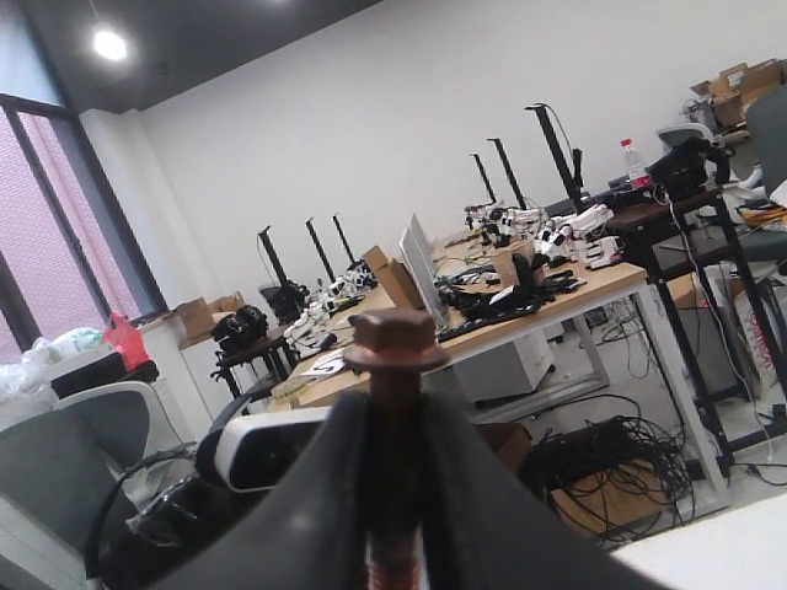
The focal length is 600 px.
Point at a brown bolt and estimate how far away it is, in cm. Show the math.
Pixel: (395, 347)
Edges: (390, 309), (416, 530)
Apparent size = sqrt((416 - 390)**2 + (530 - 309)**2) = 223 px
Actual size ~ 4.0 cm
Depth = focal length * actual size / apparent size = 600 * 4.0 / 223 = 10.8 cm
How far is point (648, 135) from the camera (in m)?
4.420
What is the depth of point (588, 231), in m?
1.865
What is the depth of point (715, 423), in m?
1.917
